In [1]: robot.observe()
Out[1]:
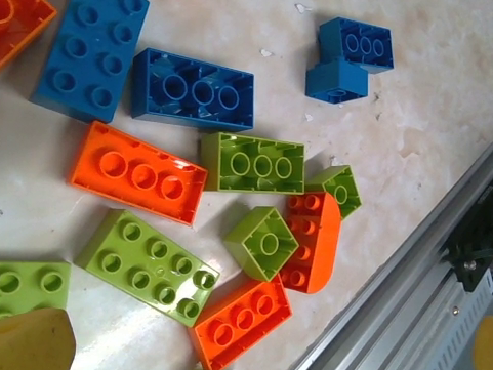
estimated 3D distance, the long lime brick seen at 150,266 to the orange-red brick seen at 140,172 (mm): 47
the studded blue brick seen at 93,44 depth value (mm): 181
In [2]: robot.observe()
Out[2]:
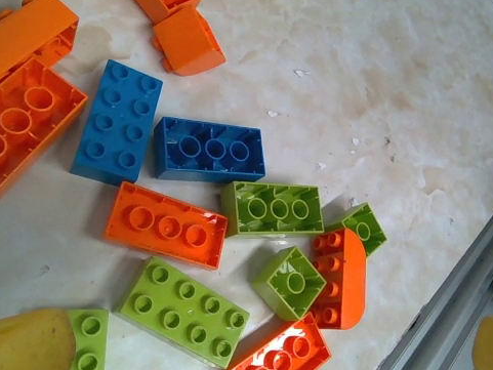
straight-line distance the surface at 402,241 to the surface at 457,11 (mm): 346
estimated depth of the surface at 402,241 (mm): 327
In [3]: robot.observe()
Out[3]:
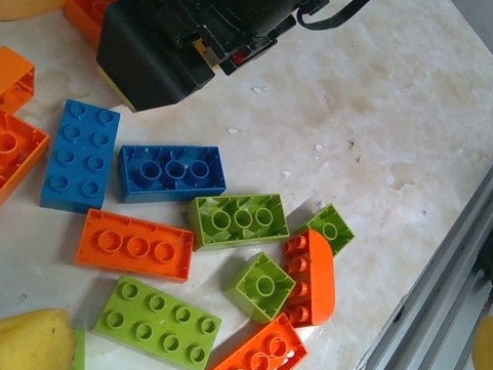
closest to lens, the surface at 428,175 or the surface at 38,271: surface at 38,271
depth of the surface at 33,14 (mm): 272
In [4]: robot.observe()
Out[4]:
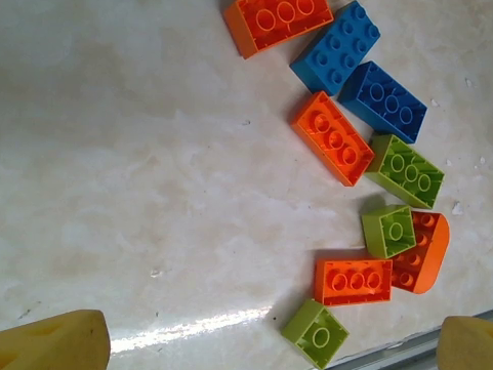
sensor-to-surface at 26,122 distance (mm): 209
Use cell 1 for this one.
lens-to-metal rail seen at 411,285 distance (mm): 365
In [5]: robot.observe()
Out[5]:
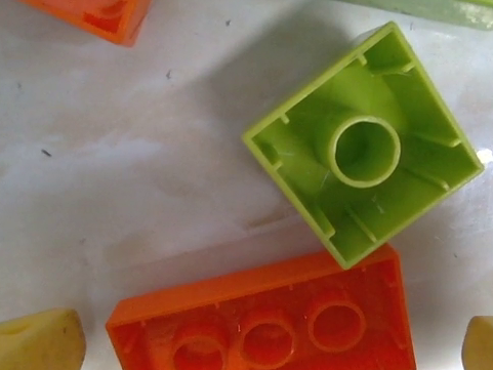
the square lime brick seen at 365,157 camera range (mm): 81
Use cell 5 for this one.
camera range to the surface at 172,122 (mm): 90
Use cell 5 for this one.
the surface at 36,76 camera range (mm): 87
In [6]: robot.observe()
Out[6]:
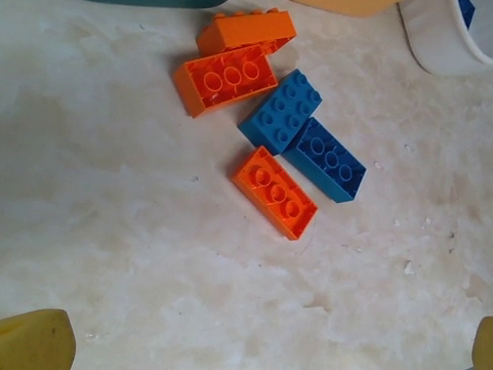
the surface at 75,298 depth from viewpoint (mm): 216
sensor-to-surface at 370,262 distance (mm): 331
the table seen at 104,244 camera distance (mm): 228
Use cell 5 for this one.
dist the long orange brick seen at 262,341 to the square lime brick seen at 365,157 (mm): 48
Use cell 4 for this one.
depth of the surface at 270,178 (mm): 268
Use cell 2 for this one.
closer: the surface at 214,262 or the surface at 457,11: surface at 214,262
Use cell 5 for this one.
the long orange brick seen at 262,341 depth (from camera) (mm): 93
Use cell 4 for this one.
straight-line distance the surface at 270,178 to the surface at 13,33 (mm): 162
